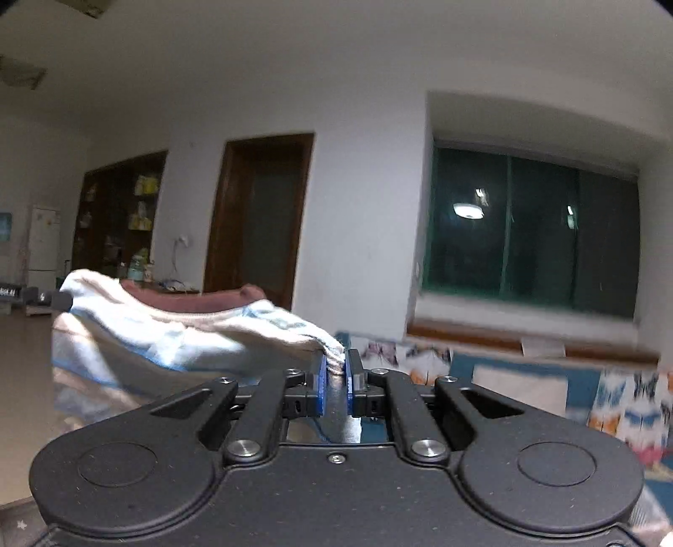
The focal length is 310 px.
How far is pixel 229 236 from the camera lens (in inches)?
102.86

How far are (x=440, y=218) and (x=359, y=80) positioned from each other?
4.322 ft

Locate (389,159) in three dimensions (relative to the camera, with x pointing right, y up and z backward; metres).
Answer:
(0.359, 0.821, -2.013)

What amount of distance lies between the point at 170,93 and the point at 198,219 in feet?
5.913

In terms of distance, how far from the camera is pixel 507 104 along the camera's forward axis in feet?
5.978

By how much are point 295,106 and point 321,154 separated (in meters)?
0.534

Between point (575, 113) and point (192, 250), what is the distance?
3386 mm

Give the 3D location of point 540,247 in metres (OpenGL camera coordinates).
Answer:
(1.730, 0.280, -2.258)

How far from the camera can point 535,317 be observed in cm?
210.7

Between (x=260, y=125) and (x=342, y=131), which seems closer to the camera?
(x=342, y=131)

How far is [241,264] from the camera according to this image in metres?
2.742

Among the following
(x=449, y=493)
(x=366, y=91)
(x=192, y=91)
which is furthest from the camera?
(x=192, y=91)

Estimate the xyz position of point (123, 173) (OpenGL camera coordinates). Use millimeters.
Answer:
(-2777, 1395, -3237)

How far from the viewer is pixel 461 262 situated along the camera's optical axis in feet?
8.150

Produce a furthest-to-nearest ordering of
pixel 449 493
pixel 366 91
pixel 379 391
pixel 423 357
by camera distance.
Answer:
pixel 366 91
pixel 423 357
pixel 379 391
pixel 449 493

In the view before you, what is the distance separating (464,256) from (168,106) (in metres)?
3.502

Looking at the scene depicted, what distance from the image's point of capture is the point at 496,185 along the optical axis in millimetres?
2378

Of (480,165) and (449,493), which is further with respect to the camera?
(480,165)

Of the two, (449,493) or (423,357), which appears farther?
(423,357)

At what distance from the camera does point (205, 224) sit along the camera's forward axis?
253.9 centimetres

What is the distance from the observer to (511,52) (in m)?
1.602

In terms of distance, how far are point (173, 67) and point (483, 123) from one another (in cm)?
317.7

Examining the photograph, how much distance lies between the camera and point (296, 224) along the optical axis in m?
2.231
